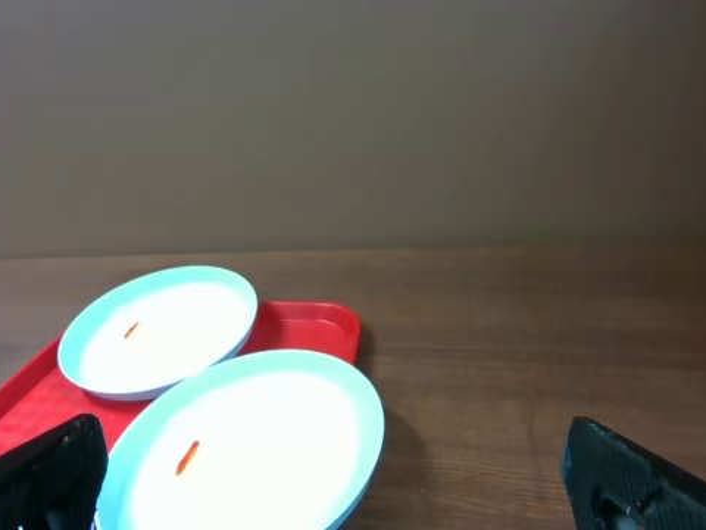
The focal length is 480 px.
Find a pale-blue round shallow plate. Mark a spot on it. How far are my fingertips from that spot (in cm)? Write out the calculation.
Where the fingertips would meet: pixel (333, 438), depth: about 9.5 cm
Pale-blue round shallow plate: pixel (121, 387), depth: about 39.6 cm
Ahead = object depth - fingertip depth = 39.6 - 9.5 = 30.1 cm
Right of the fingertips: about -17.7 cm
Down from the fingertips: about 6.9 cm
Total distance = sqrt(ahead^2 + right^2 + down^2) = sqrt(30.1^2 + (-17.7)^2 + 6.9^2) = 35.6 cm
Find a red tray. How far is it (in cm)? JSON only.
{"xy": [36, 402], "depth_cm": 40.4}
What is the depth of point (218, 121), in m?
0.594
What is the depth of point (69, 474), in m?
0.082
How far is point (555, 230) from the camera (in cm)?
59.5
